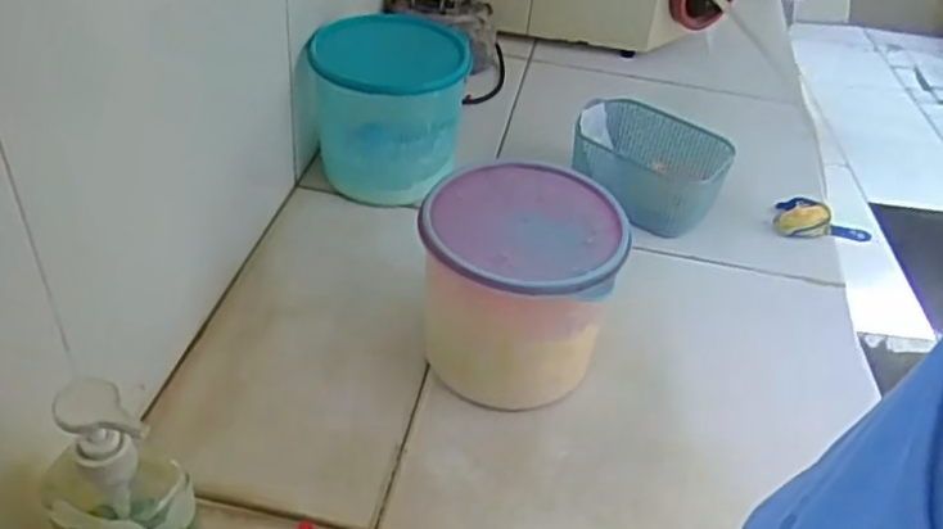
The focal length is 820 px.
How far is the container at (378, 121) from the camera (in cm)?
92.1
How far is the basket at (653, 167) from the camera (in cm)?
94.4
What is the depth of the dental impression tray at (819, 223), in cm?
93.7
